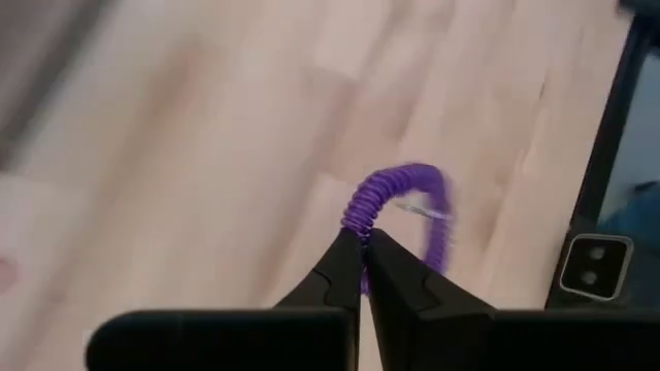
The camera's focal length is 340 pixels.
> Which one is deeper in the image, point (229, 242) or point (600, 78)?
point (600, 78)
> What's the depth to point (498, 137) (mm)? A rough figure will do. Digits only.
264
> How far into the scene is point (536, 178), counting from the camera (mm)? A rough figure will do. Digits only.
261
